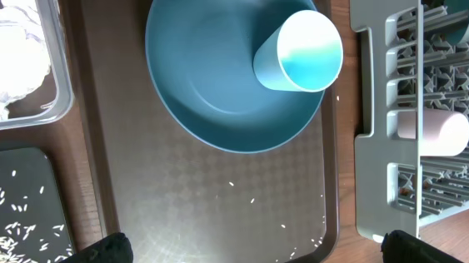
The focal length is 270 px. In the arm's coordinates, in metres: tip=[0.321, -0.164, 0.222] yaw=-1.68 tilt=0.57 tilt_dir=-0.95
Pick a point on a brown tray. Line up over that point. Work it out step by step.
Brown tray: at (209, 237)
Spot straight below the gripper: (164, 163)
Error right in the picture ~ 0.052 m
Error up in the picture ~ -0.095 m
Picture right, in the arm's axes = (cos(yaw), sin(yaw)) = (cos(-1.68), sin(-1.68)) = (-0.109, -0.994)
Picture up, in the arm's axes = (-sin(yaw), cos(yaw)) = (0.994, -0.109)
Move = error right * picture right + error up * picture up = 0.052 * (-0.109, -0.994) + (-0.095) * (0.994, -0.109) = (-0.100, -0.041) m
Goal = tip + move = (0.321, -0.164) + (-0.100, -0.041) = (0.221, -0.205) m
Distance to move = sqrt((-0.100)**2 + (-0.041)**2) = 0.108 m
Lined up already (within 0.02 m)? 0.108 >= 0.02, so no
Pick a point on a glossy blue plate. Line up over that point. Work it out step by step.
Glossy blue plate: at (207, 34)
Spot straight below the gripper: (164, 163)
Error right in the picture ~ 0.049 m
Error up in the picture ~ 0.144 m
Picture right, in the arm's axes = (cos(yaw), sin(yaw)) = (cos(-1.68), sin(-1.68)) = (-0.109, -0.994)
Picture up, in the arm's axes = (-sin(yaw), cos(yaw)) = (0.994, -0.109)
Move = error right * picture right + error up * picture up = 0.049 * (-0.109, -0.994) + 0.144 * (0.994, -0.109) = (0.138, -0.064) m
Goal = tip + move = (0.321, -0.164) + (0.138, -0.064) = (0.459, -0.228) m
Distance to move = sqrt(0.138**2 + (-0.064)**2) = 0.152 m
Lined up already (within 0.02 m)? 0.152 >= 0.02, so no
